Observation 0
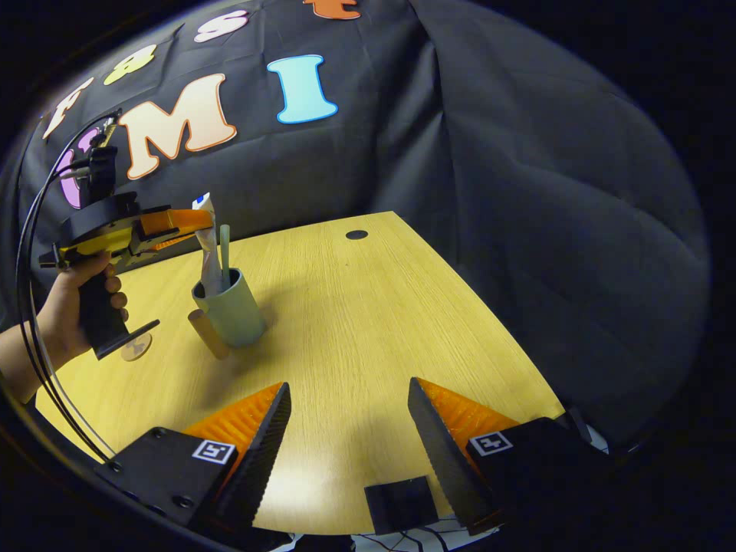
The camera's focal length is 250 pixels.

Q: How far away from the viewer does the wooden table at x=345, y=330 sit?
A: ~33 centimetres.
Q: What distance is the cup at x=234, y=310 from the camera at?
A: ~28 centimetres.
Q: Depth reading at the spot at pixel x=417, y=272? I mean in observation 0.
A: ~44 centimetres.
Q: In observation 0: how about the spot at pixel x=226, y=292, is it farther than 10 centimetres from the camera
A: Yes.
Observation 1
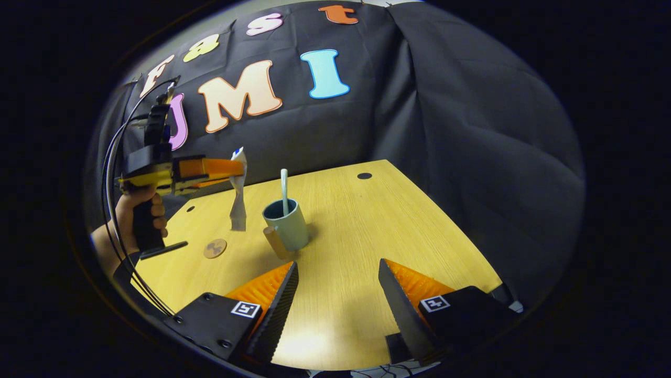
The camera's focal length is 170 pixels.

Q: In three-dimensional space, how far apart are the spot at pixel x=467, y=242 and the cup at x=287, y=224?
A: ~37 centimetres.
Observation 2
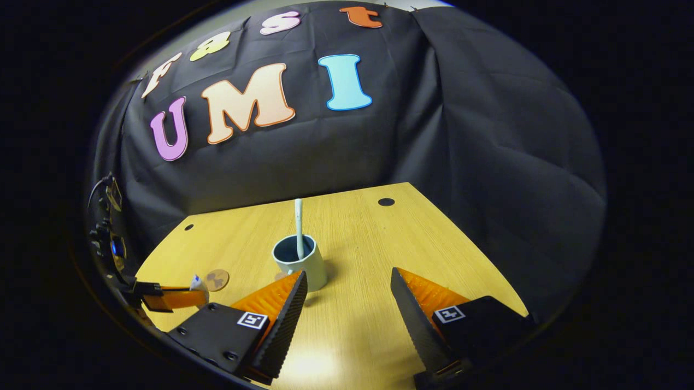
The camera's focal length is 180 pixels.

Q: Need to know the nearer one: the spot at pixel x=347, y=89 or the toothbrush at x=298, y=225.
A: The toothbrush at x=298, y=225.
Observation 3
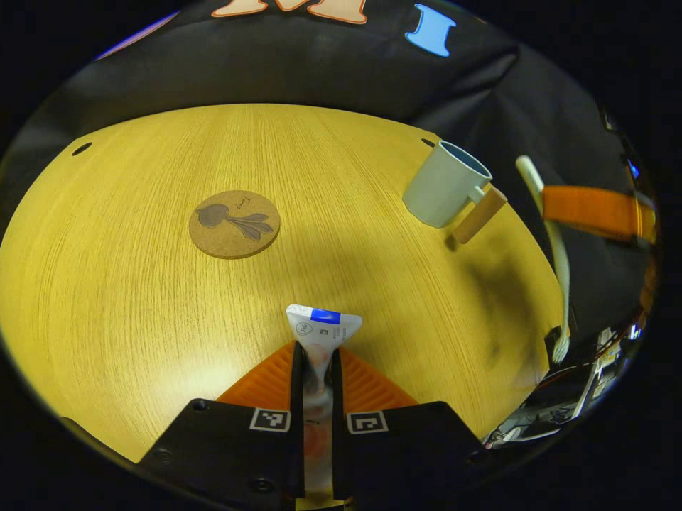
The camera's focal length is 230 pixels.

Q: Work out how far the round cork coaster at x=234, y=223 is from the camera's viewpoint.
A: ~19 centimetres.
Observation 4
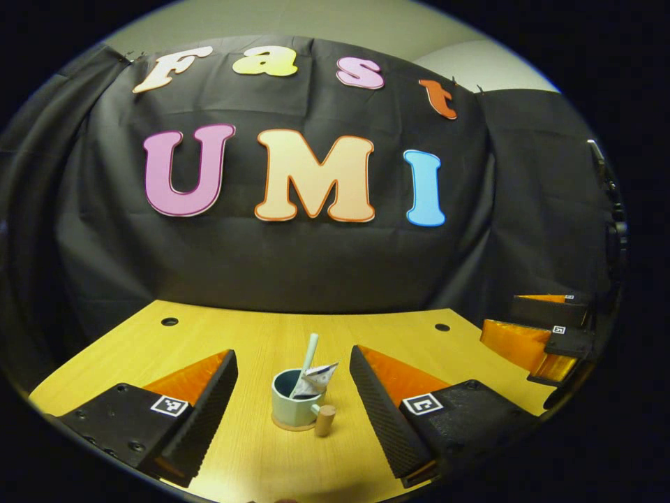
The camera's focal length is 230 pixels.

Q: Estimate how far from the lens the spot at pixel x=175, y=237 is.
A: ~52 centimetres.
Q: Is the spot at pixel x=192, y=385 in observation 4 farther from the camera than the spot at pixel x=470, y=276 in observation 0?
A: No.
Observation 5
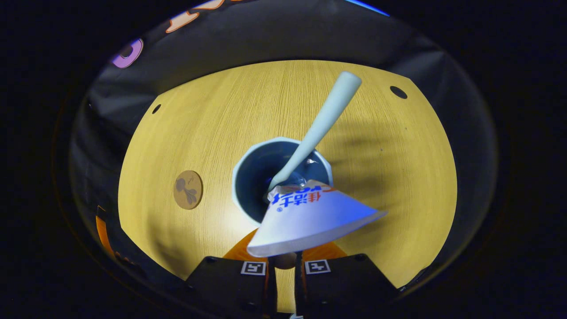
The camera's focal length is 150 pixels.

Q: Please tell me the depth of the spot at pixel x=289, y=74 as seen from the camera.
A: ~30 centimetres.
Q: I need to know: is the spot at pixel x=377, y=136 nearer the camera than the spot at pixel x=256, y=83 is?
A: Yes.
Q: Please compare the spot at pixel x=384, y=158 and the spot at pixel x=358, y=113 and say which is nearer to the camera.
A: The spot at pixel x=384, y=158.
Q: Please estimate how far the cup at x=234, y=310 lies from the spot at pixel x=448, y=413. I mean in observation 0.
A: ~28 centimetres.
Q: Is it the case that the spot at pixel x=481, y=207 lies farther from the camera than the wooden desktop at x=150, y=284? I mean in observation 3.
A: Yes.
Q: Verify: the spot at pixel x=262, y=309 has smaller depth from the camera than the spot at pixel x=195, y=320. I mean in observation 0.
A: No.
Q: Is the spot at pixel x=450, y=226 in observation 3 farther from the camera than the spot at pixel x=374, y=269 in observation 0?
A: No.
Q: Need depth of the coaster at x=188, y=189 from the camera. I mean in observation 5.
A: ~22 centimetres.
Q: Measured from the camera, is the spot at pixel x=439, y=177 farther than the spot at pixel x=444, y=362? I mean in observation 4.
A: Yes.
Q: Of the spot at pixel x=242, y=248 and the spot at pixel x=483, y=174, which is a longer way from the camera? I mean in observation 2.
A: The spot at pixel x=483, y=174.
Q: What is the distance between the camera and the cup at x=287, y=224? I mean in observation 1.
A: ~30 centimetres.
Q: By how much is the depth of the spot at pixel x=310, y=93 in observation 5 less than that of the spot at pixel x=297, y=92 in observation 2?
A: 27 centimetres.
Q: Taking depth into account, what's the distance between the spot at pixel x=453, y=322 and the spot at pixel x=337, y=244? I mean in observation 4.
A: ~55 centimetres.
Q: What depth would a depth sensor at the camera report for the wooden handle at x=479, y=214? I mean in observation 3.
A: ~21 centimetres.
